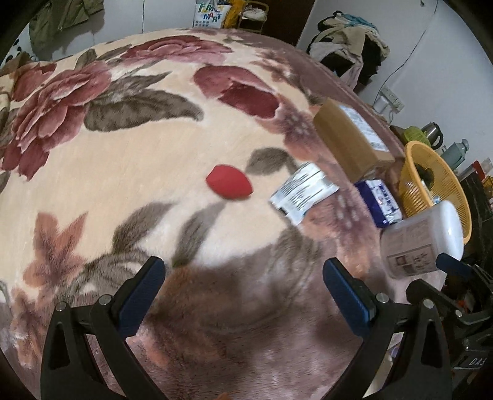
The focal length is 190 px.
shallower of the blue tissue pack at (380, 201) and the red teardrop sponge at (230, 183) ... red teardrop sponge
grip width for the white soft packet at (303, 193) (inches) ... 1.9
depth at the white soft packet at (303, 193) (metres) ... 0.237
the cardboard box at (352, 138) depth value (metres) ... 0.296
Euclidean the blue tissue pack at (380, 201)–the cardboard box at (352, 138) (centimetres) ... 12.8
